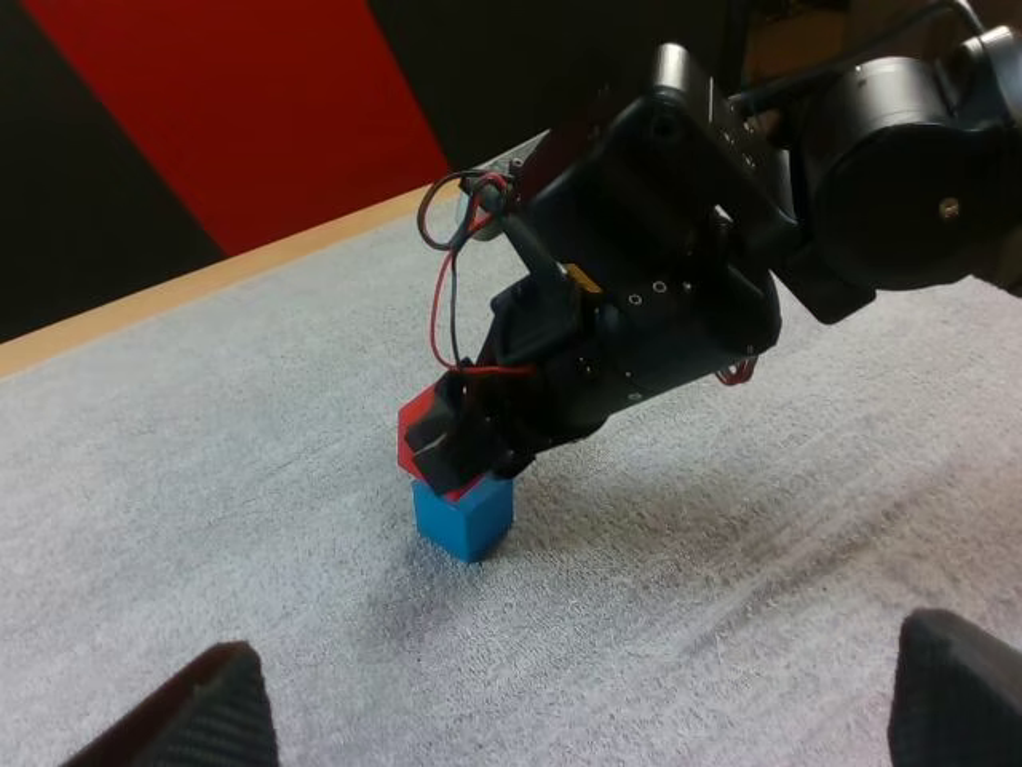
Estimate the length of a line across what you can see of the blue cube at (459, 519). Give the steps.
Real size ≈ 5.2 cm
Opposite edges: (415, 519), (511, 519)
Apparent size = 511 - 415 = 96 px
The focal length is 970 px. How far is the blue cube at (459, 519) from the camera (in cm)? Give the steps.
Distance from the camera = focal length · real size / apparent size = 970 · 5.2 / 96 = 52.5 cm
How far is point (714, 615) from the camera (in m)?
0.50
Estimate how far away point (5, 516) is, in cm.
55.4
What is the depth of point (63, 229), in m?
0.97
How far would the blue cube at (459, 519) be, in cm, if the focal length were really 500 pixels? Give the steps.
Distance from the camera = focal length · real size / apparent size = 500 · 5.2 / 96 = 27.1 cm
